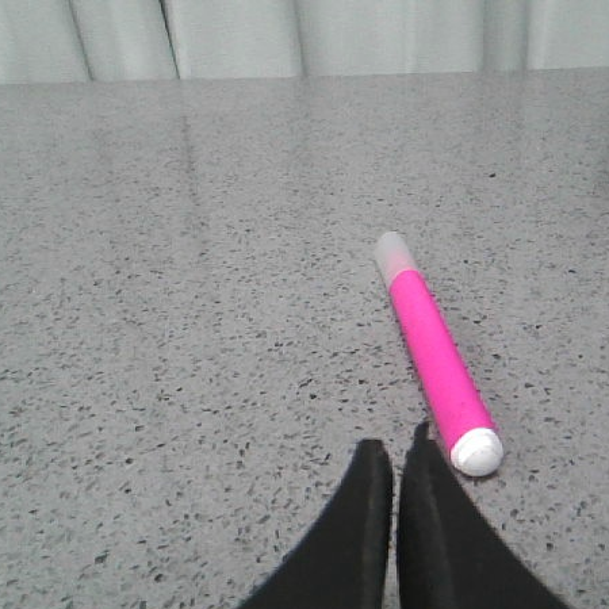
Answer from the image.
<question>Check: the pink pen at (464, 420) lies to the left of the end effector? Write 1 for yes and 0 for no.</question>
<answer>0</answer>
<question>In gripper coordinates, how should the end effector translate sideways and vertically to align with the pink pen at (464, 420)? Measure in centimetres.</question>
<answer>Right: 2.0 cm, down: 2.6 cm.</answer>
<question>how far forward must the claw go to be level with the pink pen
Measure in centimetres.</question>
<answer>6.6 cm.</answer>
